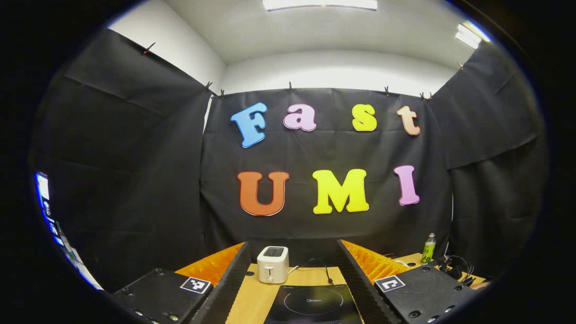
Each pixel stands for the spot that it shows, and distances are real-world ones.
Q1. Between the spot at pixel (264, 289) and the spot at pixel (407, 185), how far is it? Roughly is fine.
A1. 102 centimeters.

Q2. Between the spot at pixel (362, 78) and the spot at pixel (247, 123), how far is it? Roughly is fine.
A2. 145 centimeters.

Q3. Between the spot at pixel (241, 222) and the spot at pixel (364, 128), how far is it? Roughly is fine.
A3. 104 centimeters.

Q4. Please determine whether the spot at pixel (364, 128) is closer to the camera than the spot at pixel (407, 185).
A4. No.

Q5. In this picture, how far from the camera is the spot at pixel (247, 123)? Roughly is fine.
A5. 115 centimeters.

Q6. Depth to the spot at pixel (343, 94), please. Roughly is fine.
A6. 116 centimeters.

